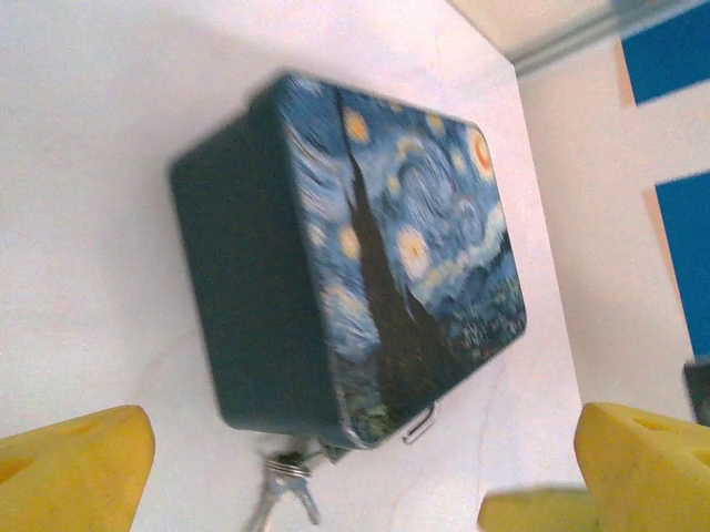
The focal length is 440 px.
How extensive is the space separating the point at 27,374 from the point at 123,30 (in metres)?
0.142

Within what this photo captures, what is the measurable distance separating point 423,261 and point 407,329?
3.3cm

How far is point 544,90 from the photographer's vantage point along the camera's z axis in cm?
65.7

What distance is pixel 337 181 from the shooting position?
5.98 inches

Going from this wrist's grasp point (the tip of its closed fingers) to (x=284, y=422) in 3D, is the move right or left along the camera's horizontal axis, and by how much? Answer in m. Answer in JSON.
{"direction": "left", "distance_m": 0.027}

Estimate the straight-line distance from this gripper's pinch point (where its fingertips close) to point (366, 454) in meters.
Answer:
0.168

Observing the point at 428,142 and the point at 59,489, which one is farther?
the point at 428,142

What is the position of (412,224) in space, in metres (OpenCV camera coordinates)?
(0.024, -0.017, 0.183)

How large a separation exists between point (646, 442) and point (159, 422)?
156mm

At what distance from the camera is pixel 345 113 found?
0.162 meters

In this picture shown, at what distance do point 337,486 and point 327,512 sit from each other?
13 mm

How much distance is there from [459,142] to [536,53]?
52.0 centimetres

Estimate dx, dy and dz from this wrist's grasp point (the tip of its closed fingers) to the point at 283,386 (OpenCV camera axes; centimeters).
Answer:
(-2.6, 0.7, 5.7)

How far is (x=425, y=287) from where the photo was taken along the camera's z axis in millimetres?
183

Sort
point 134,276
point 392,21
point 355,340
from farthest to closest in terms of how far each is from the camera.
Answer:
point 392,21 → point 134,276 → point 355,340

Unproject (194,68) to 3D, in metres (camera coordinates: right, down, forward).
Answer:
(-0.077, -0.094, 0.207)

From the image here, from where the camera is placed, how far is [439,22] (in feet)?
1.476

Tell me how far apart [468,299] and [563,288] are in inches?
19.36

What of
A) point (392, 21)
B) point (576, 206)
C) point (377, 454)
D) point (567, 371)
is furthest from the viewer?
point (576, 206)

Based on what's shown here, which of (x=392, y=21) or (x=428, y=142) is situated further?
(x=392, y=21)

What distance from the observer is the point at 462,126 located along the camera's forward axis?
24.4 centimetres

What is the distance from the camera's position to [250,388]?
164 millimetres

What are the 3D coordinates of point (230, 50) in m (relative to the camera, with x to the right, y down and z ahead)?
(-0.065, -0.112, 0.226)

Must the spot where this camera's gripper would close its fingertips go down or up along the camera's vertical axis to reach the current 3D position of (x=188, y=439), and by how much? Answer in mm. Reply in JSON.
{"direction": "down", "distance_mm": 34}

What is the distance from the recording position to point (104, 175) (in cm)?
16.6

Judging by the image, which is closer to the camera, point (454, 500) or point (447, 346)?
point (447, 346)

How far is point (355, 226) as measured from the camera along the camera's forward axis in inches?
6.08
